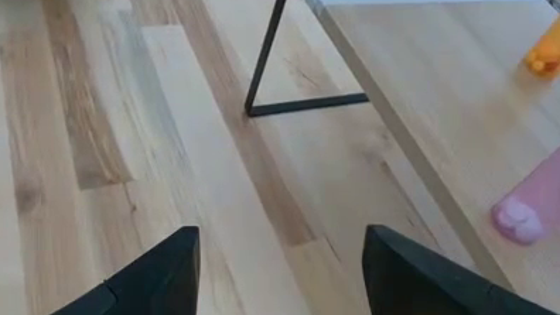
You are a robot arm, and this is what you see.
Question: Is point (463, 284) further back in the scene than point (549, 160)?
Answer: Nope.

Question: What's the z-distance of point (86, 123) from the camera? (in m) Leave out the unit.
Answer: 0.366

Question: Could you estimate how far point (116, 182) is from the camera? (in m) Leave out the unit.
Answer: 0.340

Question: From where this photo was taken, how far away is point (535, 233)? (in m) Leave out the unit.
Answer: 0.204

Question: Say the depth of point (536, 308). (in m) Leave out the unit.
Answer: 0.070

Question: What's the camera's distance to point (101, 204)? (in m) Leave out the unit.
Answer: 0.325

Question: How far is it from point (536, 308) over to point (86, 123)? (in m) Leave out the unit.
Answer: 0.359

